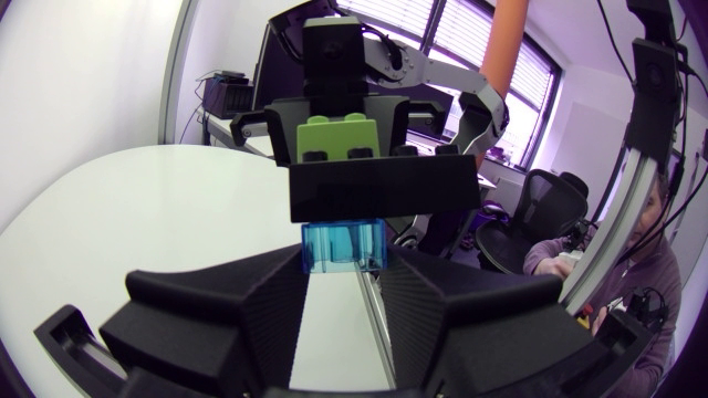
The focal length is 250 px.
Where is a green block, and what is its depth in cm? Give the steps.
Position in the image: (333, 137)
Endpoints: (297, 140), (376, 134)
Size in the image = √((376 - 297)² + (140 - 134)²) = 79 px
True size ≈ 3.0 cm
Depth = focal length × true size / size in the image = 250 × 3.0 / 79 = 9.5 cm
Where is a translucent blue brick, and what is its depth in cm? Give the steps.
Position in the image: (343, 243)
Endpoints: (304, 249), (385, 244)
Size in the image = √((385 - 304)² + (249 - 244)²) = 81 px
True size ≈ 3.1 cm
Depth = focal length × true size / size in the image = 250 × 3.1 / 81 = 9.6 cm
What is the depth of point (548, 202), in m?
1.210
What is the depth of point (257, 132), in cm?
17.9
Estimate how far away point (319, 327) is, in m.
0.355
